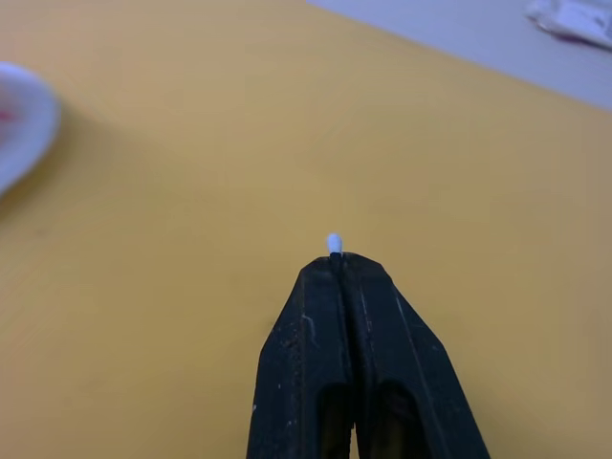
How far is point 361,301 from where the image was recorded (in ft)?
0.23

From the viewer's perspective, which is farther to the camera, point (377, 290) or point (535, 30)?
point (535, 30)

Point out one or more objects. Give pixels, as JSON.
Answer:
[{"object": "match", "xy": [333, 243]}]

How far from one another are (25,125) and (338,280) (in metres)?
0.16

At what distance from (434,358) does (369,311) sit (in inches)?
0.53

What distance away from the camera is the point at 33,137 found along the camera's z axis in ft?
0.52

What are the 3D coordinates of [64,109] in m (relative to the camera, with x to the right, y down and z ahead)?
(-0.125, -0.060, 0.188)

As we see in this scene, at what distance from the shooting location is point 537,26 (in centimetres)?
36.4

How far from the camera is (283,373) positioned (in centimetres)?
6.0

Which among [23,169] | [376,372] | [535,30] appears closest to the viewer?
[376,372]

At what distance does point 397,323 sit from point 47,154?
17.7 cm

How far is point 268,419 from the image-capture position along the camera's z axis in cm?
5.5

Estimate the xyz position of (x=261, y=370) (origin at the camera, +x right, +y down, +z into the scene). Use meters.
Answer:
(-0.008, 0.024, 0.062)

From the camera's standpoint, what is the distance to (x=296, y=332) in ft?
0.22

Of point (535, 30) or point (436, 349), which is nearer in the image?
point (436, 349)

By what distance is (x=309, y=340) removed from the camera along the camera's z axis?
0.06m

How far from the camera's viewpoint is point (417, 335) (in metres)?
0.07
